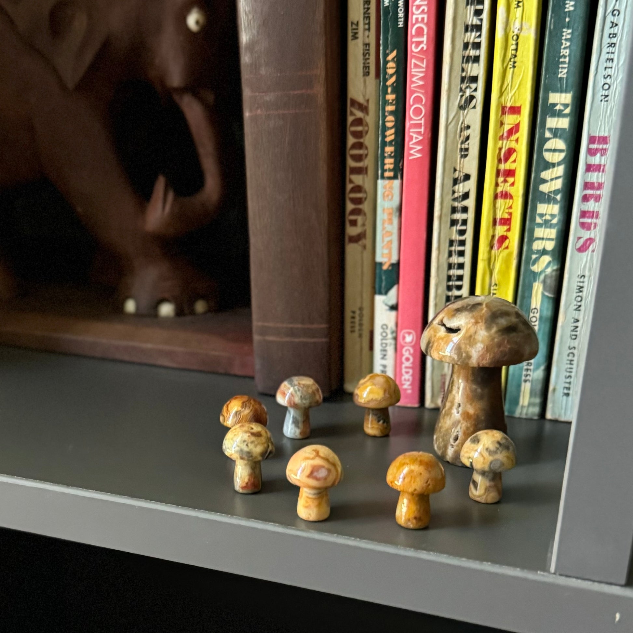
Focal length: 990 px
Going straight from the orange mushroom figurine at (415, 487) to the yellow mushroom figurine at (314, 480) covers 1.0 inches.
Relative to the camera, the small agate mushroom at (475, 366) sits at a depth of 11.0 inches.
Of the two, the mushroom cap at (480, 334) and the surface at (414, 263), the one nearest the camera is the mushroom cap at (480, 334).
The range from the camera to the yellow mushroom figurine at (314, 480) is 10.2 inches.
